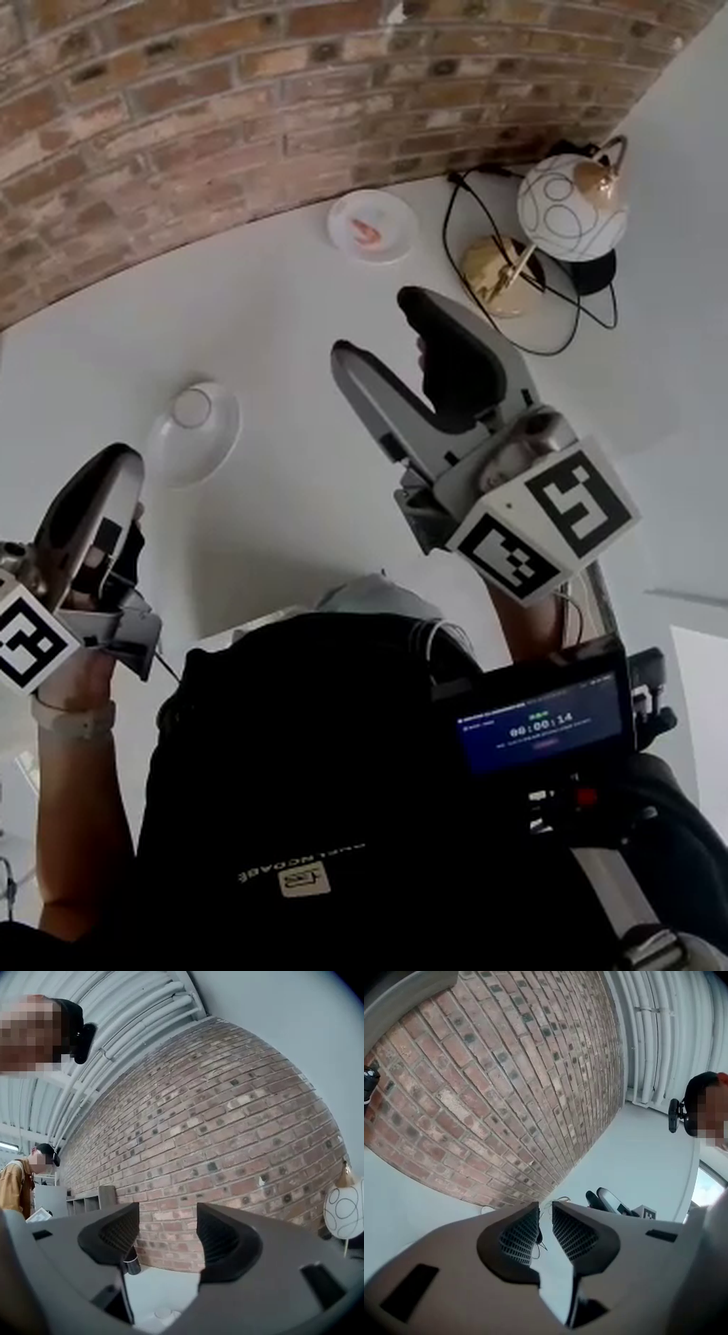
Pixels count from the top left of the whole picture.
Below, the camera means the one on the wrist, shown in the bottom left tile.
what depth is point x=193, y=1167 at
Tell me briefly.
Around 50.4cm.
Which is farther out, point x=182, y=1147 or point x=84, y=1168? Tell me briefly.
point x=84, y=1168
How far into the scene is point x=143, y=1208, counting from the camera? Tell me briefly.
Close to 56.1cm.
What's the z-distance of point x=92, y=1182 from the camera? Tell me briefly.
Roughly 82.3cm.
How far is point x=139, y=1246 from where the picture was taken? Tell me briefly.
52.3cm, roughly.
Give the depth of point x=215, y=1162 relative to the camera. Tell me briefly.
The camera is 46.8cm from point x=215, y=1162.
How far is point x=182, y=1147 from point x=92, y=1182? Tell me briefly.
Around 97.3cm, point to point.
